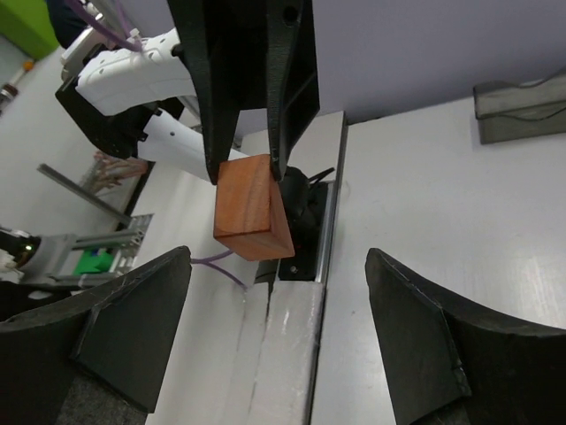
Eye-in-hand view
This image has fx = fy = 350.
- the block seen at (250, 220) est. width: 3.4 centimeters
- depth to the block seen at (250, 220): 16.1 centimeters
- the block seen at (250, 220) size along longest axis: 5.5 centimeters
